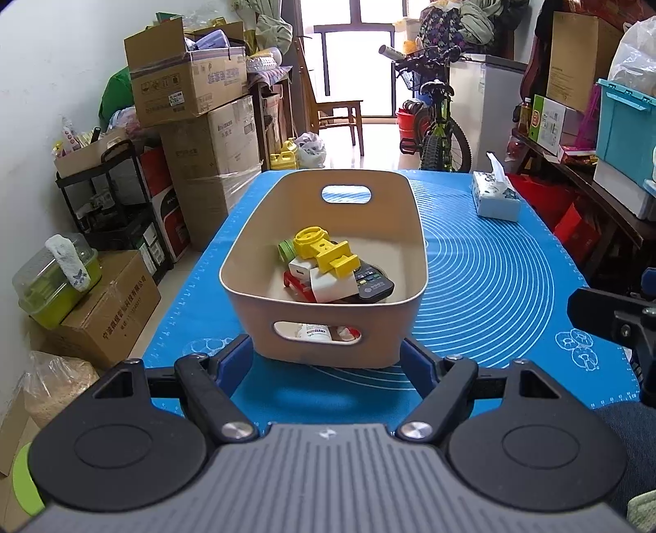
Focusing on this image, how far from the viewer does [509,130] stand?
1325mm

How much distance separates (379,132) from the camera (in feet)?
9.07

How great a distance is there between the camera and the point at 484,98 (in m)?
1.27

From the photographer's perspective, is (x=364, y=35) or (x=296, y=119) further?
(x=364, y=35)

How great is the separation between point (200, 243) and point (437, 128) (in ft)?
3.75

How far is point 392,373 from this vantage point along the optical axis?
0.32 meters

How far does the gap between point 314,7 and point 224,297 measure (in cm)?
330.7

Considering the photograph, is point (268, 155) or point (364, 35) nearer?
point (268, 155)

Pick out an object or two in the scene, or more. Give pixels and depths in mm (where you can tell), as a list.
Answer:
- basket (324, 303)
- tissue box (495, 197): 530 mm
- blue mat (493, 287): 408 mm

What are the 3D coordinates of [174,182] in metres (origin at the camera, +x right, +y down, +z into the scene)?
(-0.637, -0.352, 1.113)

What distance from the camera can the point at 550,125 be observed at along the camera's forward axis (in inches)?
34.76

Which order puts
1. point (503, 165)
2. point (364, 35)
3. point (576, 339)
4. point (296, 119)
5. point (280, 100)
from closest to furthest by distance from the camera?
1. point (576, 339)
2. point (503, 165)
3. point (280, 100)
4. point (296, 119)
5. point (364, 35)

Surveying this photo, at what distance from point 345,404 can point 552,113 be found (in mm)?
1273

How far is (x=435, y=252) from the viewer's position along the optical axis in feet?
1.58

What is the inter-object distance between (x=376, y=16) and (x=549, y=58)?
2.32 meters

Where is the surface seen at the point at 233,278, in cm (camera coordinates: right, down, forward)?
(-10.0, 1.1, 30.9)

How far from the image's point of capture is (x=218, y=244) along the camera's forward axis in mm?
534

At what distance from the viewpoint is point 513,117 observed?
49.68 inches
